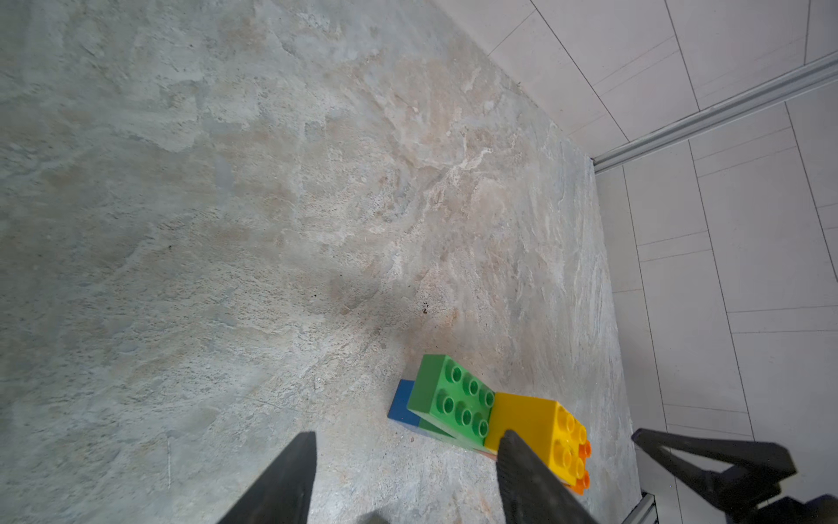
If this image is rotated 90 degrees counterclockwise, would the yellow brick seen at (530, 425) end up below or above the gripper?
Above.
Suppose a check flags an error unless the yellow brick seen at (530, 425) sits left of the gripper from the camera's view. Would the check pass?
No.
